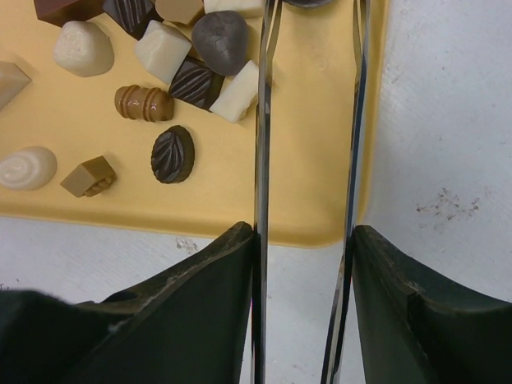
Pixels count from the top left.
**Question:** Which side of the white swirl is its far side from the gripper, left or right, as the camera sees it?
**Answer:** left

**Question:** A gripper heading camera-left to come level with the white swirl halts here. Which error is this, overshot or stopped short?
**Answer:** stopped short

